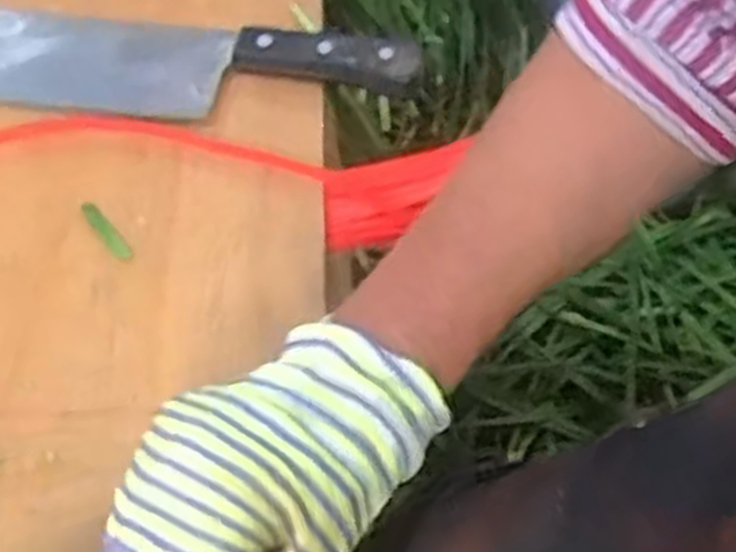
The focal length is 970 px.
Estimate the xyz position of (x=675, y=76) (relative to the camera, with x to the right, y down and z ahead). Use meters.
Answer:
(0.102, -0.066, 0.327)

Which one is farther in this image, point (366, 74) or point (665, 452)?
point (366, 74)

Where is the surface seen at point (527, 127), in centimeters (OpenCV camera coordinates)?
(5.5, -5.1, 33.9)

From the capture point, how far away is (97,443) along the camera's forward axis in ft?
1.295

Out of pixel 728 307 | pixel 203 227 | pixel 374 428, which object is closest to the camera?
pixel 374 428

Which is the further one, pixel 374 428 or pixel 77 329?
pixel 77 329

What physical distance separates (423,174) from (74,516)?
0.753 feet

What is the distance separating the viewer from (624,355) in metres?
0.749

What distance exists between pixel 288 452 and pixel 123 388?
0.135 metres

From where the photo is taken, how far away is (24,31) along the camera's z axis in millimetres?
525

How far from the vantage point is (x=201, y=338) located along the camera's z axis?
0.429 meters

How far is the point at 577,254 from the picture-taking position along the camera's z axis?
1.154ft

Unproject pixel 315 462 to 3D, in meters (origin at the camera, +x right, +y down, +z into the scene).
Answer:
(-0.017, 0.059, 0.306)

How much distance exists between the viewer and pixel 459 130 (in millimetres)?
847

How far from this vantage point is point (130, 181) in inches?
18.84

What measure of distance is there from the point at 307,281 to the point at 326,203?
0.051m

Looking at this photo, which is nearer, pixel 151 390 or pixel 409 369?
pixel 409 369

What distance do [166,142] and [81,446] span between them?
168mm

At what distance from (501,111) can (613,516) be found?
14.6 cm

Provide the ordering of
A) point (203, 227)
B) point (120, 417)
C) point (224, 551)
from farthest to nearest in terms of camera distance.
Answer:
point (203, 227) > point (120, 417) > point (224, 551)

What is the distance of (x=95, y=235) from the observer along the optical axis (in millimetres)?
462

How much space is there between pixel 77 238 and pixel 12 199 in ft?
0.128

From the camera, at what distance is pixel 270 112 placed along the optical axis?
19.99 inches
